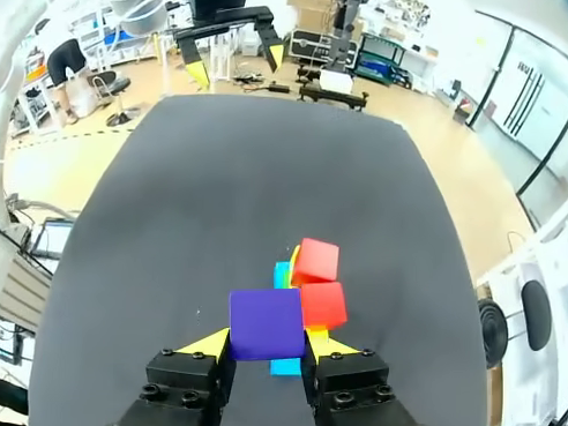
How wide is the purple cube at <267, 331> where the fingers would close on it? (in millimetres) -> Maybe 28 millimetres.
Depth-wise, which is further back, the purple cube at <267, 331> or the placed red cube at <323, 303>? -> The placed red cube is more distant.
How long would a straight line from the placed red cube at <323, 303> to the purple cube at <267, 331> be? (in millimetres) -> They're about 79 millimetres apart.
